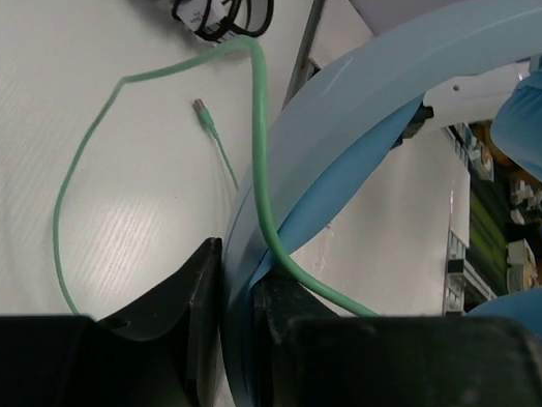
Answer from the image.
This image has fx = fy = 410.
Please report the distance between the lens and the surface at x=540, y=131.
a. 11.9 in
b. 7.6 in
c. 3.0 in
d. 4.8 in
d
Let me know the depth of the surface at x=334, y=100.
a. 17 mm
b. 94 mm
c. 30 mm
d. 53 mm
b
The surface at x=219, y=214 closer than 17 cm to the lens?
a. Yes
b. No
b
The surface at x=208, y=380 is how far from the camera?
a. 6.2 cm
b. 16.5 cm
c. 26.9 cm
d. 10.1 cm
d
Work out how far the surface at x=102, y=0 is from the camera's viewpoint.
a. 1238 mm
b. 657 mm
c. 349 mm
c
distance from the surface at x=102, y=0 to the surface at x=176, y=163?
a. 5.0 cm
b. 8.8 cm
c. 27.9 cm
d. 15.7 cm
d
